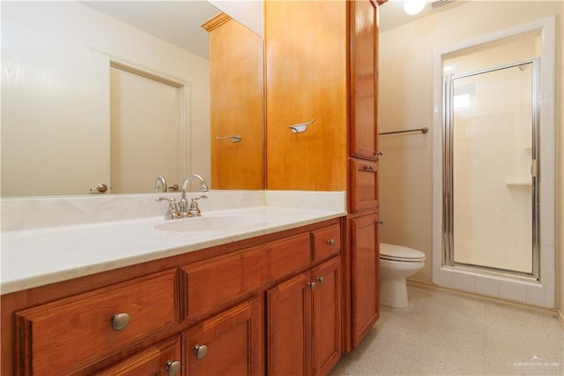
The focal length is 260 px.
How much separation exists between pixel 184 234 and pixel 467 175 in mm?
2621

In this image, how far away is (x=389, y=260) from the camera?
5.88ft

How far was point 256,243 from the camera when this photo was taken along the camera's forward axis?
776mm

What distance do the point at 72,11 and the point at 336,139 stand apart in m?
1.14

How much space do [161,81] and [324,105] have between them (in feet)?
2.59

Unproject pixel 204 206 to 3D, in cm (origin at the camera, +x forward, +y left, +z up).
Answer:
(127, 38, -9)

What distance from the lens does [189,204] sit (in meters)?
1.17

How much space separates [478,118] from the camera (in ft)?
7.85

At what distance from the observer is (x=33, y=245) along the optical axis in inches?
23.5

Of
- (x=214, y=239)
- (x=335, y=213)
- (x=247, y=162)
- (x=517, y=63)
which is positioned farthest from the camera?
(x=517, y=63)

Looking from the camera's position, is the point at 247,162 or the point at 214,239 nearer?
the point at 214,239

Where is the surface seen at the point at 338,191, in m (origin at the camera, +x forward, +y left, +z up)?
(1.28, -0.28, -0.02)

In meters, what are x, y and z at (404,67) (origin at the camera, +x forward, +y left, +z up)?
(2.30, -1.10, 1.08)

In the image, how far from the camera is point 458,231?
238 centimetres

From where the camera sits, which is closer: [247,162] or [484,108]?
[247,162]

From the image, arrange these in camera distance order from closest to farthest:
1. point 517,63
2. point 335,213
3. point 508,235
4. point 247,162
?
point 335,213
point 247,162
point 517,63
point 508,235

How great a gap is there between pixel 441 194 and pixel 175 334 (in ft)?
7.32

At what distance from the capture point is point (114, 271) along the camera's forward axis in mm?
475

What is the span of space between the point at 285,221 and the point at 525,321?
1.90 meters

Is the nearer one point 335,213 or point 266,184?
point 335,213

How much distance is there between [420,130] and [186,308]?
2.27 m

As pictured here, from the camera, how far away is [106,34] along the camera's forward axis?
3.22 ft

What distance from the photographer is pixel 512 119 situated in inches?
87.5
